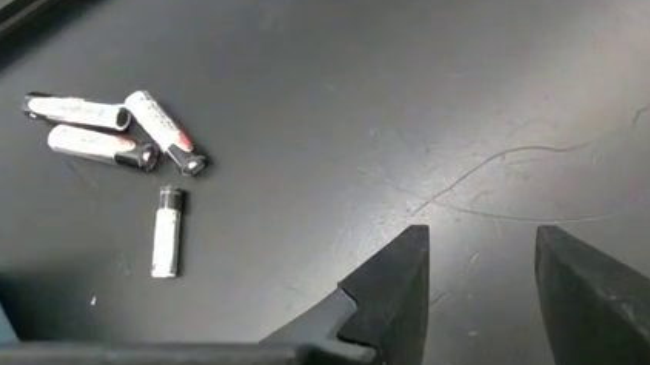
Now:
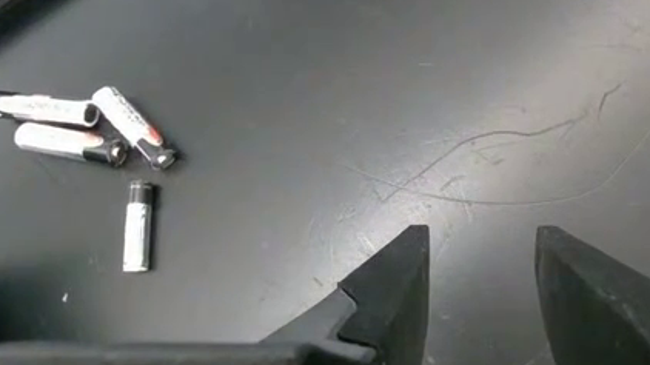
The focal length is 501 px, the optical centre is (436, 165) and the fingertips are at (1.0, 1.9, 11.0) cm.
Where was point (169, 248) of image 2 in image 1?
[197, 254]
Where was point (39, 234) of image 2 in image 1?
[68, 237]
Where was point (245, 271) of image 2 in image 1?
[273, 280]
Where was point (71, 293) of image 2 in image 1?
[99, 296]
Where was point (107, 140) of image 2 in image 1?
[138, 145]
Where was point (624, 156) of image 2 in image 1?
out of view
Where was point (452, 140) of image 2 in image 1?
[482, 154]
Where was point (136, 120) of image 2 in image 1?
[167, 126]
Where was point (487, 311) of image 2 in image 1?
[513, 329]
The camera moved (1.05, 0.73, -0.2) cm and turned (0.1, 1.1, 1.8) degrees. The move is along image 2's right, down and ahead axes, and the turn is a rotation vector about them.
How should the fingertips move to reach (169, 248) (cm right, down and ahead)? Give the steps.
In image 1: (197, 254)
Lens distortion: small
With the camera's turn undone = (197, 254) rotated by (-0.1, -1.1, -1.8) degrees = (188, 263)
Parallax in x = 188 - 169 = 19 px
Pixels from centre = 188 - 436 = -248 px
Depth = (focal length * move right - pixels from centre * move ahead) / parallax = (501 * 1.05 - (-248) * (-0.2)) / 19 = (526.05 - 49.6) / 19 = 476.45 / 19 = 25.1 cm
Right of the camera = (x - centre x) * depth / focal length = (169 - 436) * 25.1 / 501 = -13.4 cm
Down from the camera = (y - centre y) * depth / focal length = (248 - 165) * 25.1 / 501 = 4.2 cm
From the fingertips = (right, down, depth) - fingertips = (-13.4, 4.2, 25.1) - (1.0, 1.9, 11.0) = (-14.4, 2.3, 14.1) cm
Between the fingers? no
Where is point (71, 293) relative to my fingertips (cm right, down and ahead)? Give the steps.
In image 1: (99, 296)
Lens distortion: small
With the camera's turn undone = (99, 296) rotated by (-0.1, -1.1, -1.8) degrees = (89, 309)
Parallax in x = 89 - 71 = 18 px
Pixels from centre = 89 - 436 = -347 px
Depth = (focal length * move right - pixels from centre * move ahead) / parallax = (501 * 1.05 - (-347) * (-0.2)) / 18 = (526.05 - 69.4) / 18 = 456.65 / 18 = 25.4 cm
Right of the camera: about -18.8 cm
Down from the camera: about 6.6 cm
From the fingertips = (right, down, depth) - fingertips = (-18.8, 6.6, 25.4) - (1.0, 1.9, 11.0) = (-19.8, 4.7, 14.4) cm
Between the fingers? no
